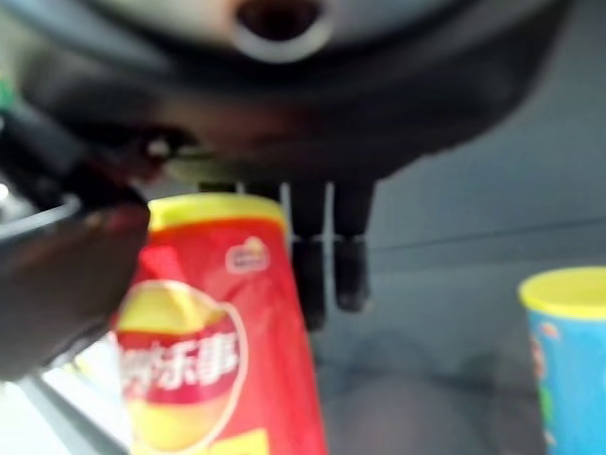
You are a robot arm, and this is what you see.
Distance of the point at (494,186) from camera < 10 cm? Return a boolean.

false

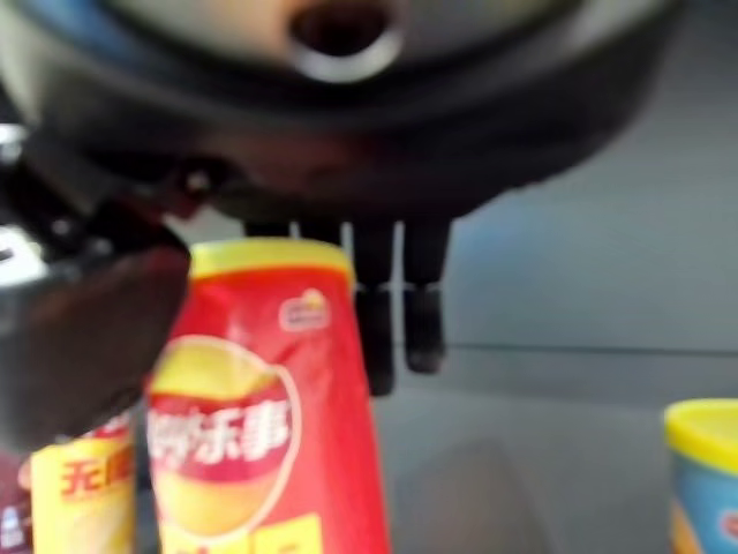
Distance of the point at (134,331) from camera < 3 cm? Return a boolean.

false

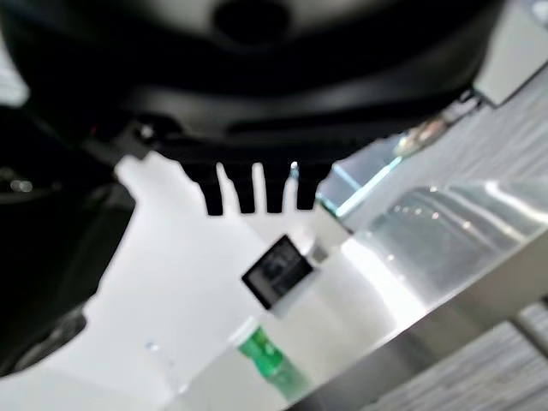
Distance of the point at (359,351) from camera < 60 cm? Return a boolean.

true

